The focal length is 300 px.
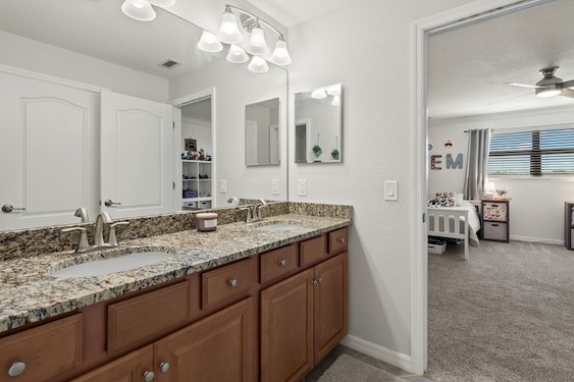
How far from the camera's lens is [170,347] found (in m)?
0.98

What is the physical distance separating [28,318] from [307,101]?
2.01m

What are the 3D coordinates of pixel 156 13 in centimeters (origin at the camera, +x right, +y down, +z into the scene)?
(-70, -96, 160)

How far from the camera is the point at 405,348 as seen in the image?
1.89 metres

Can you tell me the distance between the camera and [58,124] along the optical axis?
1241 mm

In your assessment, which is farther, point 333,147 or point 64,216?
point 333,147

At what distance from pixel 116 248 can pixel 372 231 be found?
1482 mm

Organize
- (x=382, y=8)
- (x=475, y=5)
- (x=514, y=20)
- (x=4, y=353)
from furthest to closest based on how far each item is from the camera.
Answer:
1. (x=514, y=20)
2. (x=382, y=8)
3. (x=475, y=5)
4. (x=4, y=353)

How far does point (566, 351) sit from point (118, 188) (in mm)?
2953

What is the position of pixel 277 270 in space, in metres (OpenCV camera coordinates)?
(-0.04, 0.38, 1.46)

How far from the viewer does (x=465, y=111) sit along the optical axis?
5.68m

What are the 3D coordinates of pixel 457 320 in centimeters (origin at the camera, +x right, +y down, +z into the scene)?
(140, 106, 247)

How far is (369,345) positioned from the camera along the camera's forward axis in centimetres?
203

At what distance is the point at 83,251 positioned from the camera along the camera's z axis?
1.21m

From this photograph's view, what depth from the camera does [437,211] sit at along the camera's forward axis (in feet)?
14.8

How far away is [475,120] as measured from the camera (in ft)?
19.9

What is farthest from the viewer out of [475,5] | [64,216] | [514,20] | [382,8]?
[514,20]

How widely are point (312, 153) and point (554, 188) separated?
5557mm

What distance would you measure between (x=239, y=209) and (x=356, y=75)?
4.02ft

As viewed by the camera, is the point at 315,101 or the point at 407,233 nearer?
the point at 407,233

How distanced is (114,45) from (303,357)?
72.9 inches

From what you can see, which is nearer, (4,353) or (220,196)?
(4,353)

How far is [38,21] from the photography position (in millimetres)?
1189
